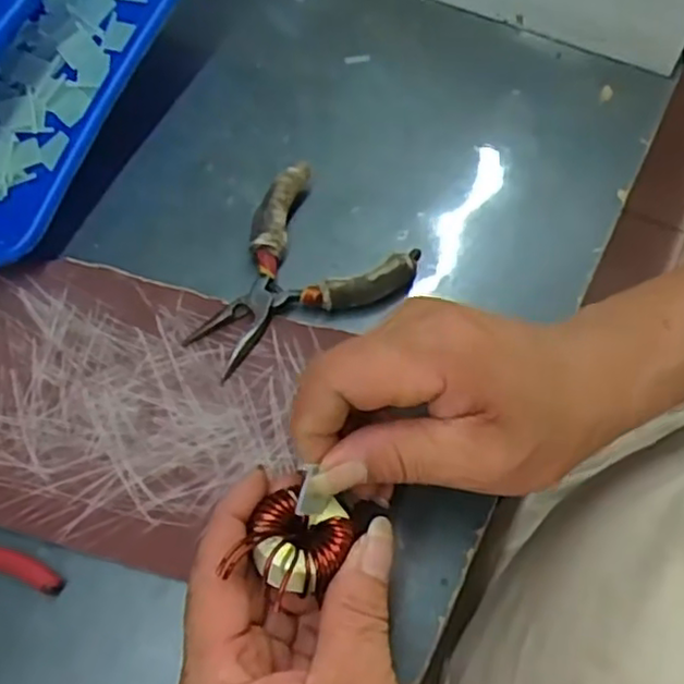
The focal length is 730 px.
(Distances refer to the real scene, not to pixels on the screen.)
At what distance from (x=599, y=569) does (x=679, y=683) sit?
0.05m

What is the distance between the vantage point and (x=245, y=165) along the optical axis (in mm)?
427

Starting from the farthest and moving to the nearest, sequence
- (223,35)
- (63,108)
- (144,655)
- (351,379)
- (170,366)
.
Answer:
(223,35) > (63,108) > (170,366) > (144,655) > (351,379)

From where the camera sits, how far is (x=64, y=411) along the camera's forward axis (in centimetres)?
36.2

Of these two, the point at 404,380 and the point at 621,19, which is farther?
the point at 621,19

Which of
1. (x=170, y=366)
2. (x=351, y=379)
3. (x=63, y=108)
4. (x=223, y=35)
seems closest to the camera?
(x=351, y=379)

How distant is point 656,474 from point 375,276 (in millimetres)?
161

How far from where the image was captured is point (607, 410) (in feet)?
0.94

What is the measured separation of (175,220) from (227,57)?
0.12 metres

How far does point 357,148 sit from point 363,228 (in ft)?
0.18

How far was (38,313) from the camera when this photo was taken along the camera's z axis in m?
0.39

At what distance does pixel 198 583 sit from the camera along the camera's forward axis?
0.846ft

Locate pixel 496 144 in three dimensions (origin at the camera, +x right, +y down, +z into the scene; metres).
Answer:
(0.091, -0.117, 0.430)

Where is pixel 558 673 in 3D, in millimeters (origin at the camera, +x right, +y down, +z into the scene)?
(83, 127, 279)

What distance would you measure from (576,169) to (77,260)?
28.9 centimetres

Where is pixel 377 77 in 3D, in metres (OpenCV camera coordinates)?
(0.022, -0.166, 0.457)

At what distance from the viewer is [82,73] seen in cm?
42.4

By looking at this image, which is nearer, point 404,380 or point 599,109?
point 404,380

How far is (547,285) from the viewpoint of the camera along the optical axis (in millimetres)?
396

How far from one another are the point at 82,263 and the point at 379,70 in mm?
219

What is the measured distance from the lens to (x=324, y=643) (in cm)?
24.9

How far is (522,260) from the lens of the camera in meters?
0.40

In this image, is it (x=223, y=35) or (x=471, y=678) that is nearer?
(x=471, y=678)
